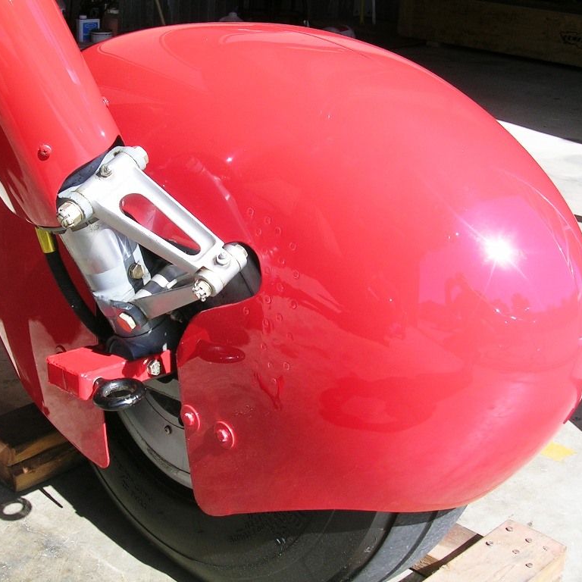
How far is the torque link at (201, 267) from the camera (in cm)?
108.0
